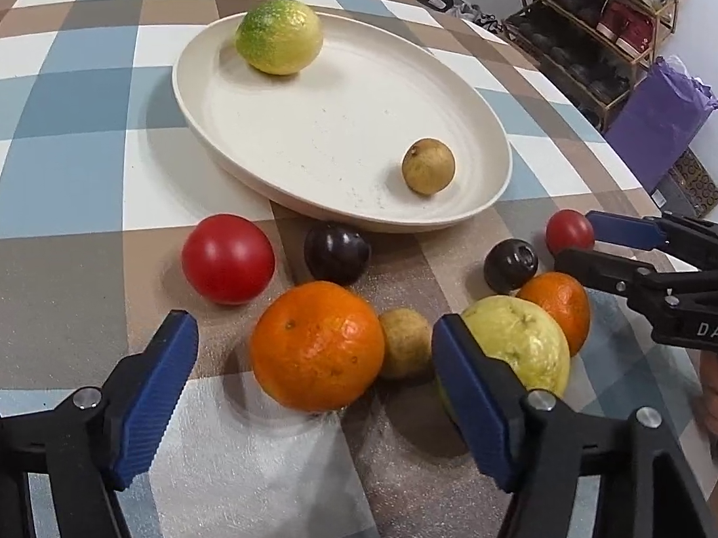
- Assuming grippers parked at each side edge of the image and the closer one picks things up, will the right gripper pick up the red round tomato at (228, 257)?
(A) no
(B) yes
- A
- Rotating the image by a full turn, which half holds the red round tomato at (228, 257), right or left?
(A) left
(B) right
- A
